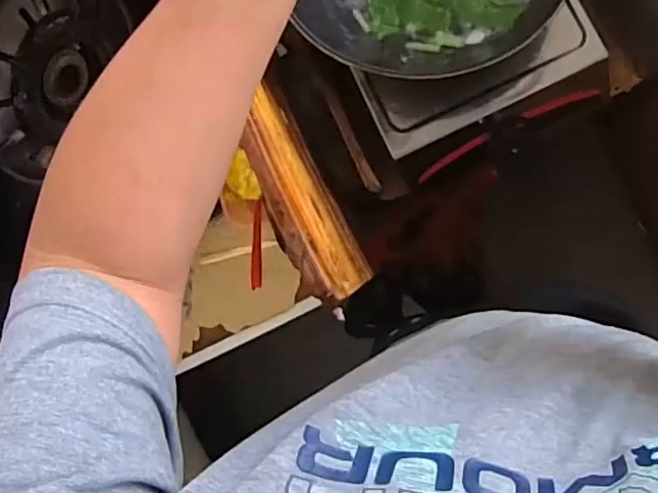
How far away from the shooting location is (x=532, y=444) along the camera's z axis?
30.0 cm

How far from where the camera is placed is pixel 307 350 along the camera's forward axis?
112.0 centimetres

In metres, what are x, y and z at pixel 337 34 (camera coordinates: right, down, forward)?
(0.004, -0.212, 0.613)

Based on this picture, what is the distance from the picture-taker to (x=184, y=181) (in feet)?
1.05

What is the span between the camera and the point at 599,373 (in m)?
0.36

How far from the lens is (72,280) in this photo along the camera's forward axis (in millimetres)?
301

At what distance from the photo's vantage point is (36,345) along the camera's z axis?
0.889 feet

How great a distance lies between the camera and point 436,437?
11.89 inches

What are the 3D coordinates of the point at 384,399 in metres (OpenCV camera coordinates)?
(0.026, 0.080, 0.324)

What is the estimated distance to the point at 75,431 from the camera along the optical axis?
24.5cm

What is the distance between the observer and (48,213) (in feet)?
1.03
